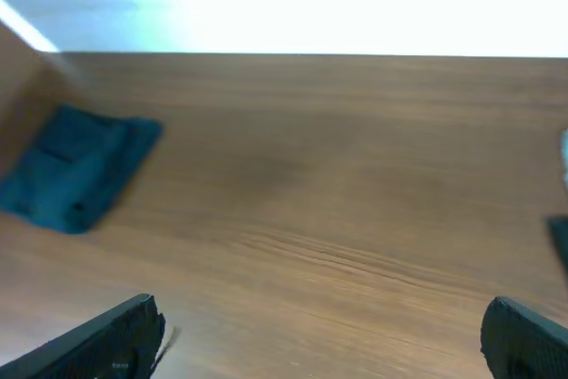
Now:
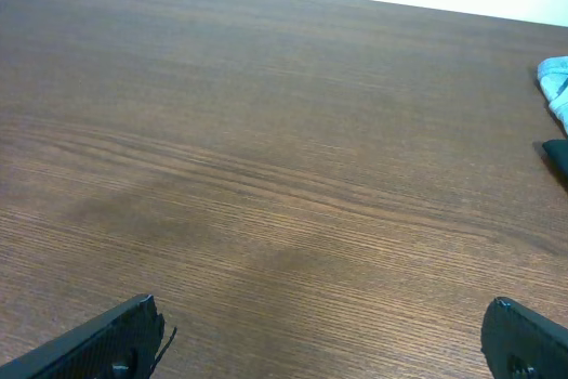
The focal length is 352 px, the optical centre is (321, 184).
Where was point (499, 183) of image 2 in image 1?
[512, 258]
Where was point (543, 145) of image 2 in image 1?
[550, 223]
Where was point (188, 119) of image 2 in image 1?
[307, 214]
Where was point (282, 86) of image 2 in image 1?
[363, 176]
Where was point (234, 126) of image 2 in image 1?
[335, 218]
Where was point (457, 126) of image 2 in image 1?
[488, 206]
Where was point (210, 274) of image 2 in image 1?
[337, 326]
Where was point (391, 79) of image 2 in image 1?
[441, 160]
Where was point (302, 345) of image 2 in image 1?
[387, 367]
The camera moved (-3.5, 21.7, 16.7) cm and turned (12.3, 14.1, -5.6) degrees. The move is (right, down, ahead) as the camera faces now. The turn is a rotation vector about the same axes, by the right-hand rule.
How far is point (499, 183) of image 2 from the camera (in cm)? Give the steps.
Match in image 1: (512, 258)
Lens distortion: small
Corrected for the turn = (512, 258) rotated by (-12.3, -14.1, 5.6) degrees = (409, 345)
Disparity in y = 345 - 183 = 162 px
Pixels from centre = 345 - 184 = 161 px
Depth = (focal length · move down - pixels from centre · move ahead) / disparity = (352 · 21.7 - 161 · 16.7) / 162 = (7638.4 - 2688.7) / 162 = 4949.7 / 162 = 30.6 cm
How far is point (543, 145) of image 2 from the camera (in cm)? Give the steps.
Match in image 1: (550, 223)
Lens distortion: small
Corrected for the turn = (550, 223) rotated by (-12.3, -14.1, 5.6) degrees = (442, 311)
Disparity in y = 311 - 145 = 166 px
Pixels from centre = 311 - 184 = 127 px
Depth = (focal length · move down - pixels from centre · move ahead) / disparity = (352 · 21.7 - 127 · 16.7) / 166 = (7638.4 - 2120.9) / 166 = 5517.5 / 166 = 33.2 cm
